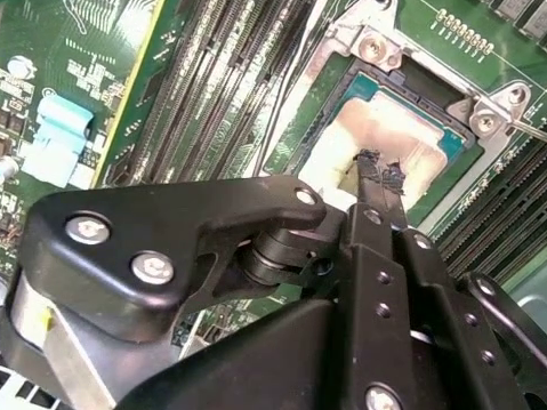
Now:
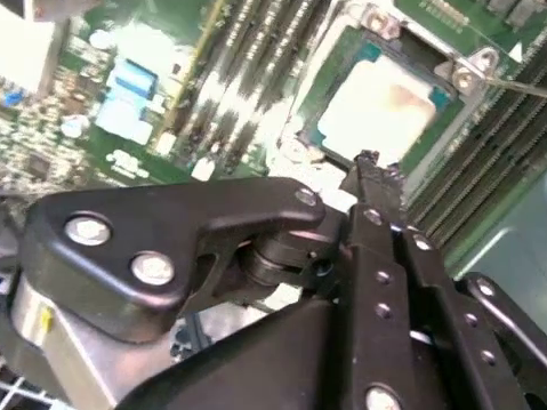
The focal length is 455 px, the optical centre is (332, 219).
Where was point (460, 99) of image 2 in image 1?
[480, 145]
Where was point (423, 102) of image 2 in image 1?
[431, 149]
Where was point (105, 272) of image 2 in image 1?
on the gripper
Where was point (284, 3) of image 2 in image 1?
[249, 23]
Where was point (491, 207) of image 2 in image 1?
[513, 269]
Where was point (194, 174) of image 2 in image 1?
hidden
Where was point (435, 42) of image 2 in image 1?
[449, 76]
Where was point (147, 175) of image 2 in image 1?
hidden
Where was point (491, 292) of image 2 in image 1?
on the gripper
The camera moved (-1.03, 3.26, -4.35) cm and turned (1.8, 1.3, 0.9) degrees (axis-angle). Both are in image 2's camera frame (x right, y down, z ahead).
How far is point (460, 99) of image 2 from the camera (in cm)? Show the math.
Match in image 1: (480, 145)
Lens distortion: small
Corrected for the turn = (480, 145) rotated by (-1.8, -1.3, -0.9) degrees = (467, 158)
Parallax in y = 158 - 99 = 59 px
Pixels from centre = 158 - 219 = -61 px
Depth = (focal length * move down - pixels from centre * move ahead) / parallax = (455 * 3.26 - (-61) * (-4.35)) / 59 = (1483.3 - 265.35) / 59 = 1217.95 / 59 = 20.6 cm
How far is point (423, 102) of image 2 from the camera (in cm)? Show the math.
Match in image 1: (431, 149)
Lens distortion: small
Corrected for the turn = (431, 149) rotated by (-1.8, -1.3, -0.9) degrees = (419, 162)
Parallax in y = 162 - 102 = 60 px
Pixels from centre = 162 - 219 = -57 px
Depth = (focal length * move down - pixels from centre * move ahead) / parallax = (455 * 3.26 - (-57) * (-4.35)) / 60 = (1483.3 - 247.95) / 60 = 1235.35 / 60 = 20.6 cm
